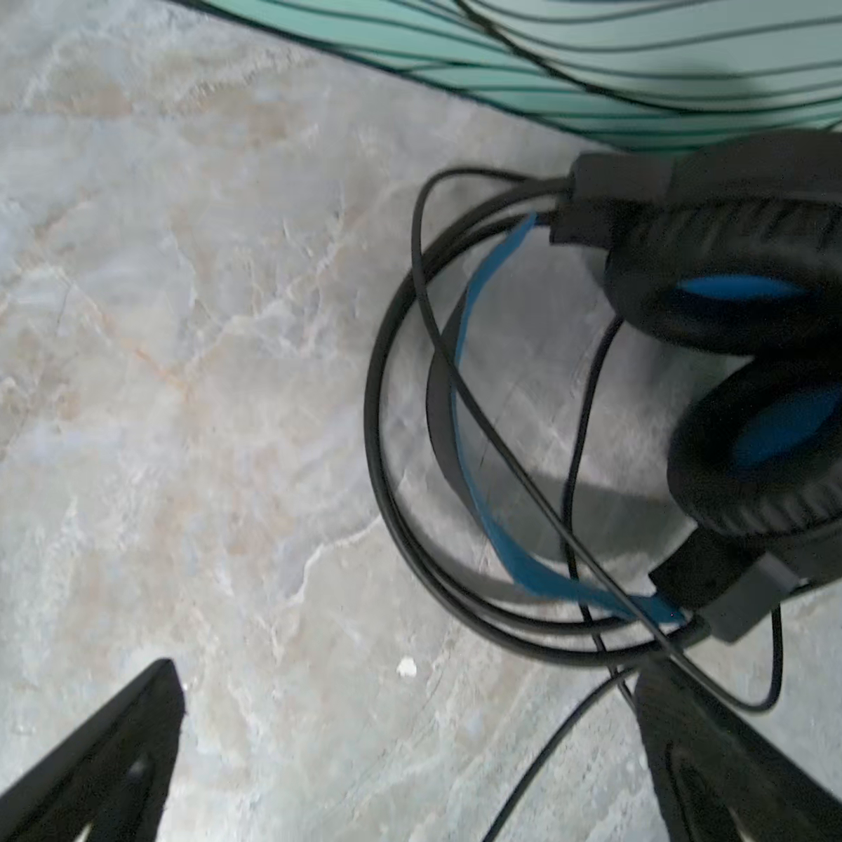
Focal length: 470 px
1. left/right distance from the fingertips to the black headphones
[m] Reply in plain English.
The lateral shift required before the jaws line up with the black headphones is 0.120 m to the right.
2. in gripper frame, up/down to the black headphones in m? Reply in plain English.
In the eye-in-hand camera, the up/down gap between the gripper's aim and the black headphones is 0.066 m up.
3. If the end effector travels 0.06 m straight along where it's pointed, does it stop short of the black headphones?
Yes.
